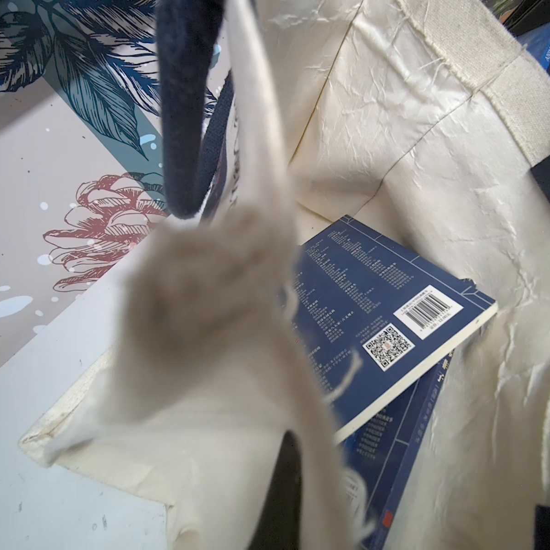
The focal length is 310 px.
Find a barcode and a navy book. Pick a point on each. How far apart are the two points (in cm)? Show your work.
Barcode: pixel (431, 308), depth ≈ 19.2 cm
Navy book: pixel (386, 308), depth ≈ 20.7 cm
Difference in the image plane ≈ 2.5 cm
Depth difference = 20.7 − 19.2 = 1.5 cm
Distance = √(difference in the image plane² + depth difference²) = √(2.5² + 1.5²) = 2.9 cm
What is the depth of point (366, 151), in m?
0.24
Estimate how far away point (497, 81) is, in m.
0.17
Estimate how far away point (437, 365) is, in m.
0.18
